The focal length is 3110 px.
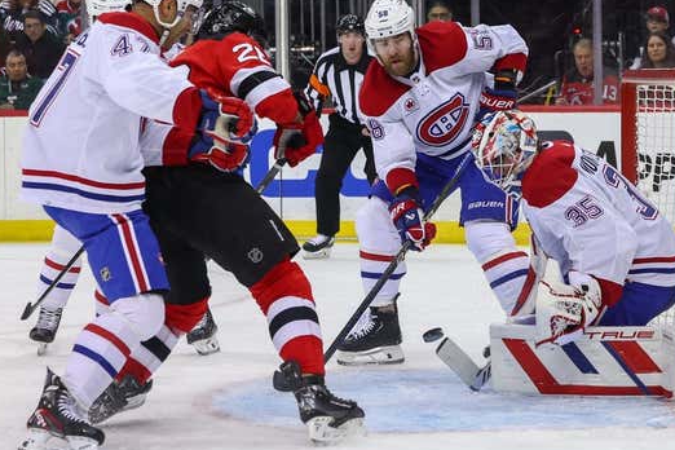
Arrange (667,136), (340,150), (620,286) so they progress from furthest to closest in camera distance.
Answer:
(340,150) → (667,136) → (620,286)

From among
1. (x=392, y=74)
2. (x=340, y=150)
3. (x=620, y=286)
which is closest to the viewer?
(x=620, y=286)

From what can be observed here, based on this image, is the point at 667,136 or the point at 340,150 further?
the point at 340,150

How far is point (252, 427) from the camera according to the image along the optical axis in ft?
21.6

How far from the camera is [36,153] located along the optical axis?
6164 mm

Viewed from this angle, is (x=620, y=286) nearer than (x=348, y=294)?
Yes

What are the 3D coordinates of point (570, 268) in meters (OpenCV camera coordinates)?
(0.53, 0.10, 7.07)

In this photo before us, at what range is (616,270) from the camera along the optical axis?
6778mm

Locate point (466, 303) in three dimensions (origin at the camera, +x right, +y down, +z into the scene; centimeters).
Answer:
(45, 27, 1076)

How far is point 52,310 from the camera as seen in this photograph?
29.4 feet

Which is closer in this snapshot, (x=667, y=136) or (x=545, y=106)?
(x=667, y=136)

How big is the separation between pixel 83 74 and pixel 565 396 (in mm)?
1711

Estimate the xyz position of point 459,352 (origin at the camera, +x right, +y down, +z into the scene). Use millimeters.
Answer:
(293, 306, 7472)

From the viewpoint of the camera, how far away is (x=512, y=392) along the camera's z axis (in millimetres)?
7255

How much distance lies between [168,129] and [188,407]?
0.91 meters

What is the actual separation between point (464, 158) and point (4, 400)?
66.4 inches

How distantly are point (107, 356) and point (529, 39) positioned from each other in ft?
32.1

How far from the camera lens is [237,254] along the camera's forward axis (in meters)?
6.18

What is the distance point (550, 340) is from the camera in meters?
6.97

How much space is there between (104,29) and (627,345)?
5.52ft

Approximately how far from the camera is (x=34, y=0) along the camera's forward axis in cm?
1627

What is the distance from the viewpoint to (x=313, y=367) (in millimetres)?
6173

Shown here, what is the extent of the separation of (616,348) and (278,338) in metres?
1.09
